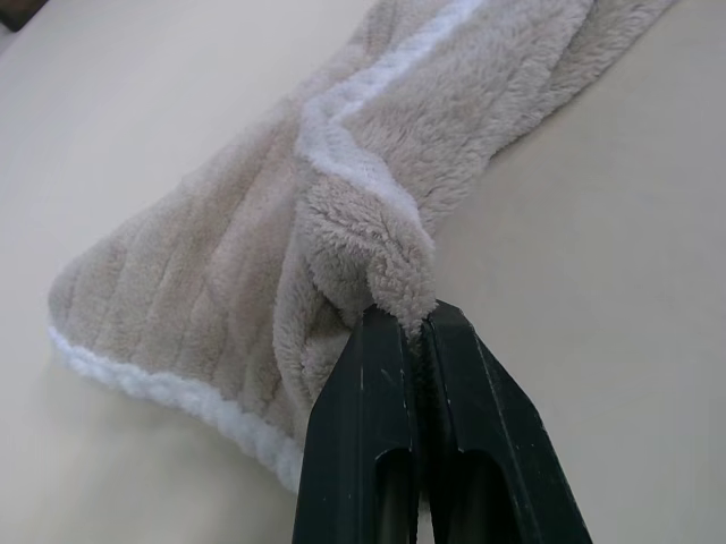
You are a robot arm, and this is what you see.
The depth of the point at (676, 91) is 0.111 m.
The depth of the towel located at (374, 261) is 0.081 m.
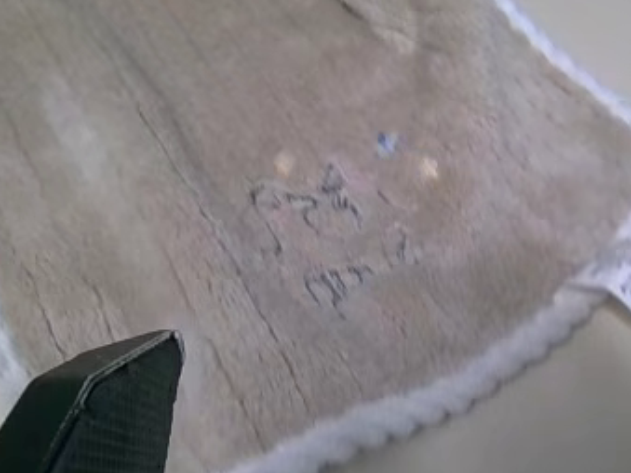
The depth of the point at (285, 216) is 0.193 m.
The depth of the point at (2, 280) is 0.174 m.
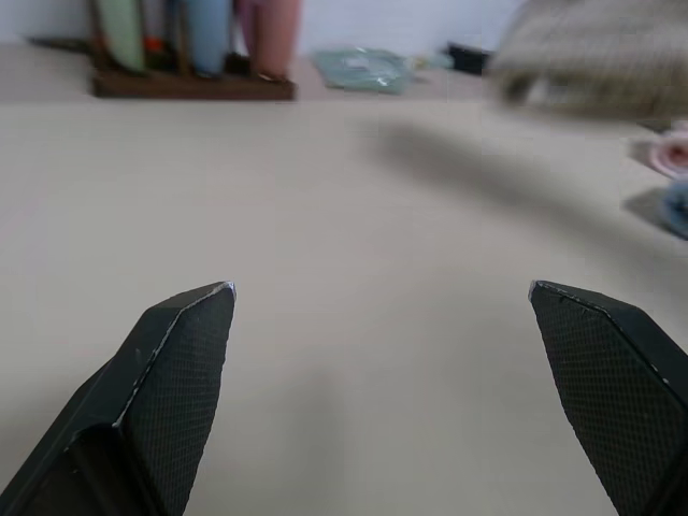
The depth of the towel located at (592, 54) is 0.269 m.
The depth of the point at (147, 71) is 0.420 m.
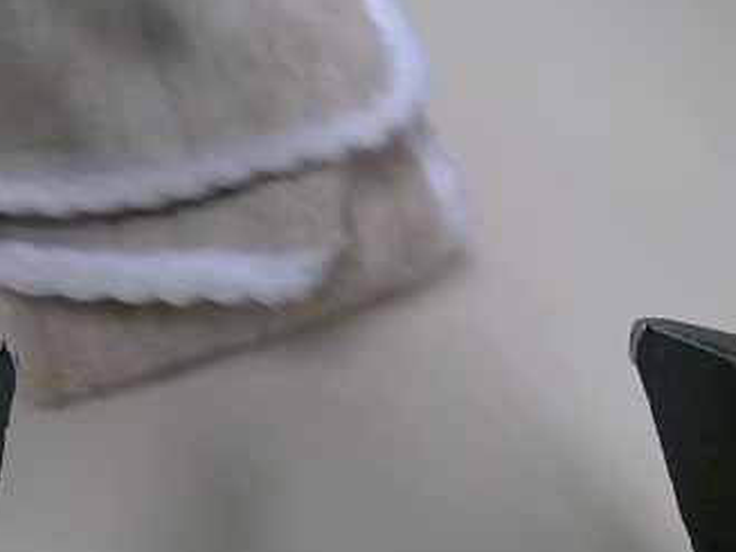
The depth of the towel located at (183, 113) is 0.193 m.
The depth of the point at (154, 237) is 0.181 m.
